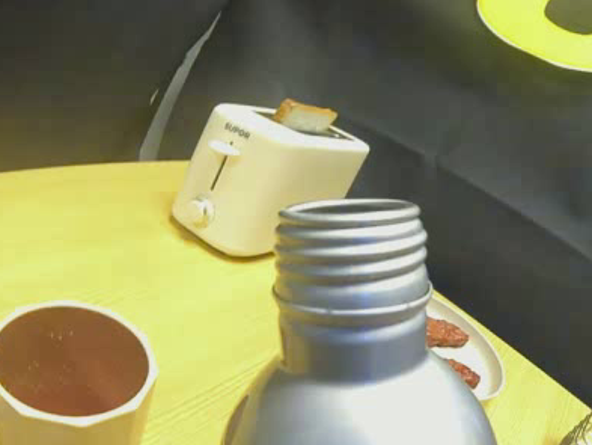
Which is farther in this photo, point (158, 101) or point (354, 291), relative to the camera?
point (158, 101)

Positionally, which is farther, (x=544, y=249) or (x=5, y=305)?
(x=544, y=249)

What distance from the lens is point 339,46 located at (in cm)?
82.8

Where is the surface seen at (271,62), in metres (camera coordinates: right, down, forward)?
(-0.055, -0.362, 0.919)

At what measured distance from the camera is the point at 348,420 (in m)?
0.073

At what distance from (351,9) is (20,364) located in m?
0.826

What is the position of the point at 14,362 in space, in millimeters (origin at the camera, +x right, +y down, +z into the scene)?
(-137, 64, 201)

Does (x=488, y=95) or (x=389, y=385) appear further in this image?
(x=488, y=95)

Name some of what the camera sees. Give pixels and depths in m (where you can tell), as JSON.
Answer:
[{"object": "cream toaster", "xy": [268, 175], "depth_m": 0.498}, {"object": "cream cup", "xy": [70, 409]}]

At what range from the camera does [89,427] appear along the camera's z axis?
0.155 m

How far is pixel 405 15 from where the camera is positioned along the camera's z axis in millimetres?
751

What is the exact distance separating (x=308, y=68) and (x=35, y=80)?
0.492 m

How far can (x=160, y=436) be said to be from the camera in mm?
267

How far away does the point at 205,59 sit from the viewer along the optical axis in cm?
103.3

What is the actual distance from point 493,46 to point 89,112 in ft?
2.400

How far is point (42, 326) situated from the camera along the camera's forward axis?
20.9cm

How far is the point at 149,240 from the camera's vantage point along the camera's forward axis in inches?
20.60

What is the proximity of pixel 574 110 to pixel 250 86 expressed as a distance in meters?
0.588
